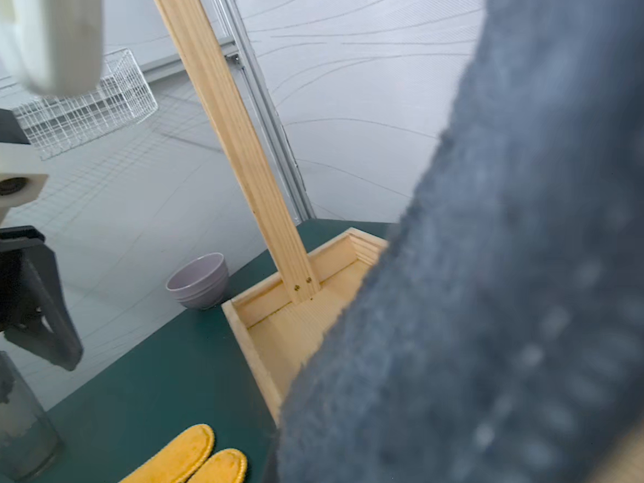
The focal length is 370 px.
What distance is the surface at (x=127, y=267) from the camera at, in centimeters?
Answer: Depth: 66.8 centimeters.
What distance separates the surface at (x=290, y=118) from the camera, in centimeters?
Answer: The camera is 78.6 centimeters from the surface at (x=290, y=118).
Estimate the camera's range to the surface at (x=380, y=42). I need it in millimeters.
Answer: Roughly 550 millimeters from the viewpoint.
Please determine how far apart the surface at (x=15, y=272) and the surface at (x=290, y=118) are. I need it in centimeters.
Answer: Close to 62.6 centimeters.
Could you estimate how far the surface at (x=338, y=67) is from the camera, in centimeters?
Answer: It's 62.5 centimeters away.
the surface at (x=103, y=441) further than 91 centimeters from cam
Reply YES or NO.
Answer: NO
